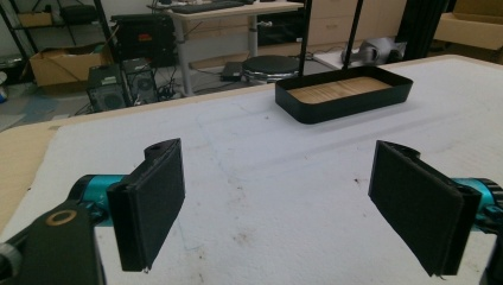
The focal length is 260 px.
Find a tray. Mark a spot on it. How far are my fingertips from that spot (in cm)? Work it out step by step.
Where the fingertips would meet: at (273, 159), depth ≈ 11.4 cm
Tray: at (317, 89), depth ≈ 44.0 cm
Ahead = object depth − fingertip depth = 44.0 − 11.4 = 32.6 cm
Right of the fingertips ≈ 10.2 cm
Down from the fingertips ≈ -9.8 cm
Distance = √(ahead² + right² + down²) = √(32.6² + 10.2² + (-9.8)²) = 35.5 cm
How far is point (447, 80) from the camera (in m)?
0.505
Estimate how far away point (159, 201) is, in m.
0.079
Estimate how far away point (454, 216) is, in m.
0.062
